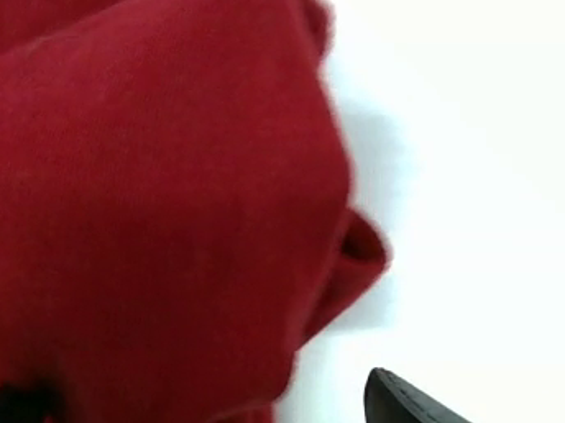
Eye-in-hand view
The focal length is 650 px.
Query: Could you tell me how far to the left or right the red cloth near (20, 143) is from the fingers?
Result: left: 3.3 centimeters
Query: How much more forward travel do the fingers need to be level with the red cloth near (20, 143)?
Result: approximately 2.0 centimeters
